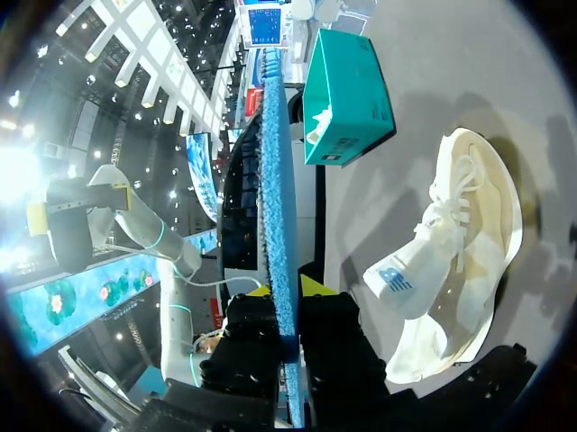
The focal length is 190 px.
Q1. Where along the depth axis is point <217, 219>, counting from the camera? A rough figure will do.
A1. Point <217, 219> sits about 2.6 meters away.

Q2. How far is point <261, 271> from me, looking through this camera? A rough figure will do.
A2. Close to 2.6 meters.

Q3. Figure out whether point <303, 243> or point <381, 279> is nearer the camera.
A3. It looks like point <381, 279> is nearer.

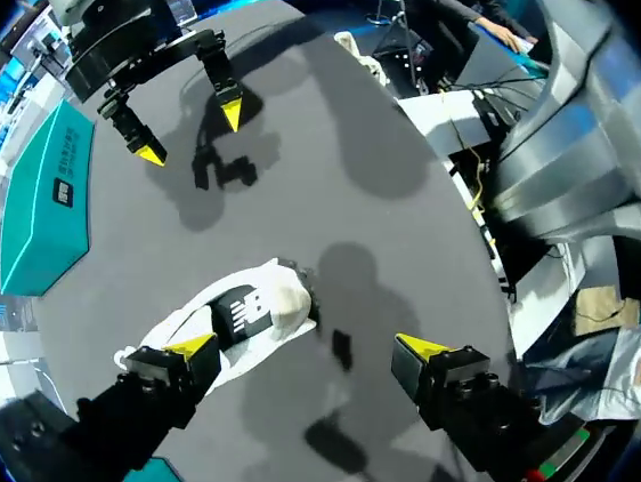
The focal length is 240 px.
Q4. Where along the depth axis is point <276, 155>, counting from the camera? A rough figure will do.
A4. Point <276, 155> sits about 0.3 meters away.

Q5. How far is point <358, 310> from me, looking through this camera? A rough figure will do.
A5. Close to 0.3 meters.

